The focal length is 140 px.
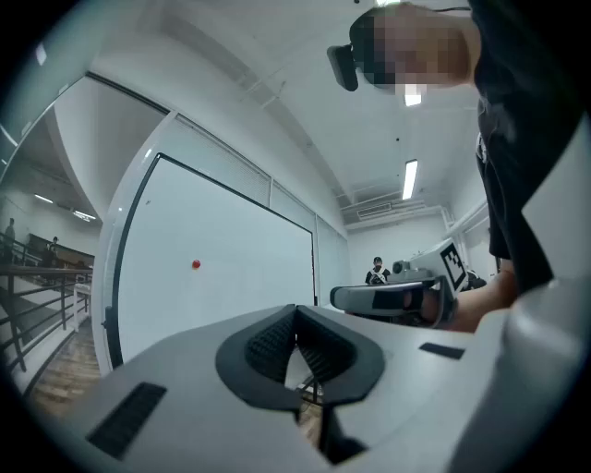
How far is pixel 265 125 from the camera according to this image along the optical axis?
1.594 m

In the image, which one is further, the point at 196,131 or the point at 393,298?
the point at 196,131

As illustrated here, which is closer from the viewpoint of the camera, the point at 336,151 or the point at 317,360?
the point at 317,360

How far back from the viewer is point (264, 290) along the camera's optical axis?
71.6 centimetres

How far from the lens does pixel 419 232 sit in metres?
3.225

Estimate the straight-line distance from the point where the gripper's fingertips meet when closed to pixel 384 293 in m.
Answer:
0.086

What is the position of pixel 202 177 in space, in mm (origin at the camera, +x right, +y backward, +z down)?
(-419, -532, -265)

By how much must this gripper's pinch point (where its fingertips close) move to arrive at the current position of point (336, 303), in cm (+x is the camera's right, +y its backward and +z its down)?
(3.5, -2.5, 1.7)

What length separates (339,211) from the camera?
3.936m

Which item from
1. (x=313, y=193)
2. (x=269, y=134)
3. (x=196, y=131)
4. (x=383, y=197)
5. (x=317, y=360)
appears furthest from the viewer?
(x=383, y=197)

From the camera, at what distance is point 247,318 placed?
7.8 cm

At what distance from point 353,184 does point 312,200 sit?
1.567m

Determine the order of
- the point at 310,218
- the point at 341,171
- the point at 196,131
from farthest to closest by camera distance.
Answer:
1. the point at 341,171
2. the point at 310,218
3. the point at 196,131

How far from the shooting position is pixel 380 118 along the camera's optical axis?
1606 mm

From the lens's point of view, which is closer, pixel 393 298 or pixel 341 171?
pixel 393 298

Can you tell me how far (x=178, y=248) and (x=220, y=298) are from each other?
0.258 metres

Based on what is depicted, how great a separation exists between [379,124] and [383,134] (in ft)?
0.770

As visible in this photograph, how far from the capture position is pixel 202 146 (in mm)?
867

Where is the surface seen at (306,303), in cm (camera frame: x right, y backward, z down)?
(7.9, -101.0, 51.4)

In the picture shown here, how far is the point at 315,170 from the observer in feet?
9.526

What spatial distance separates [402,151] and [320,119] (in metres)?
1.769

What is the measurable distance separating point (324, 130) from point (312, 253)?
6.673 ft

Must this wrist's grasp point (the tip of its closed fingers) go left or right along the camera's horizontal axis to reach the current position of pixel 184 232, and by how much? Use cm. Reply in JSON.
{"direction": "left", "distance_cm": 43.0}

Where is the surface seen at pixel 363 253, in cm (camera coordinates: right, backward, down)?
(201.3, -390.9, 50.5)

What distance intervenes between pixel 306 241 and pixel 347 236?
11.534ft

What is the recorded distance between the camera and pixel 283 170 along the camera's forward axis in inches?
69.84

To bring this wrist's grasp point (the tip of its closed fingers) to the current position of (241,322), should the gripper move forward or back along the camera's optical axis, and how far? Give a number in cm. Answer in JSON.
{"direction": "back", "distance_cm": 3.9}
